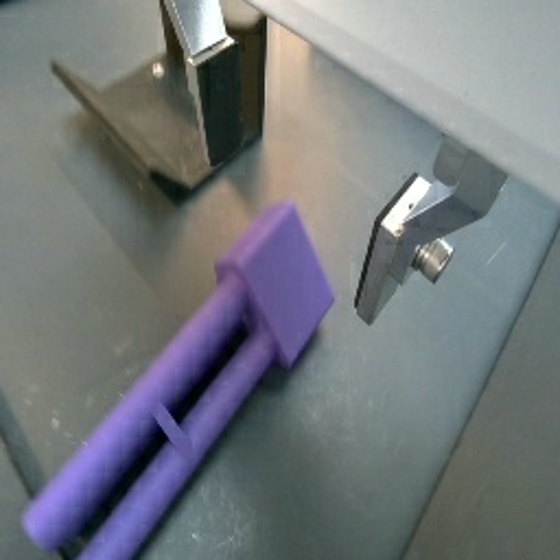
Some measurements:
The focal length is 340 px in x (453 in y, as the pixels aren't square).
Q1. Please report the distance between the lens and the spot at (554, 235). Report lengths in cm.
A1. Around 25.7 cm.

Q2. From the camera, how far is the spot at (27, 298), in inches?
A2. Around 8.1 in.

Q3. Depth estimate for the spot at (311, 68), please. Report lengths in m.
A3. Around 0.331 m.

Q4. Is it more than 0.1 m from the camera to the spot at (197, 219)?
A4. Yes.

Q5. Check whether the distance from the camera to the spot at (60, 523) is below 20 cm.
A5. Yes.

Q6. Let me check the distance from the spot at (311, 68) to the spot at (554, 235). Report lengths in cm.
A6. Around 23.0 cm.

